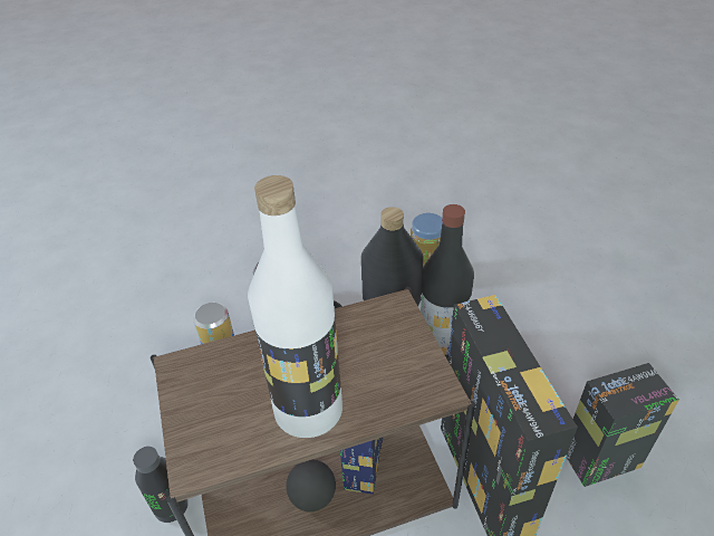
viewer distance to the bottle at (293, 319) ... 21 inches
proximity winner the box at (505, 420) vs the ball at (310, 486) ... the box
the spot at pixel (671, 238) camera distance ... 49 inches
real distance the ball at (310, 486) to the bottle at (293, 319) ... 14 inches
